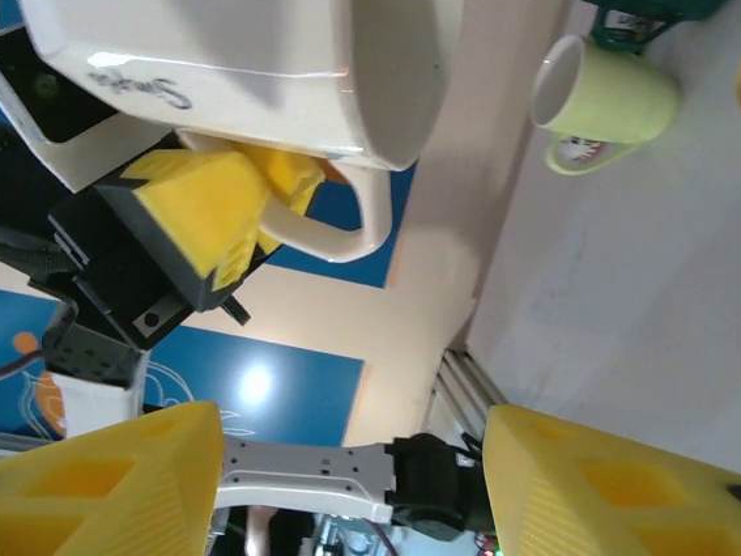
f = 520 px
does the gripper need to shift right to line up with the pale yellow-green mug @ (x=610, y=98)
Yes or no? yes
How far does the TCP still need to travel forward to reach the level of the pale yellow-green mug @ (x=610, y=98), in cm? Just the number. 36.6
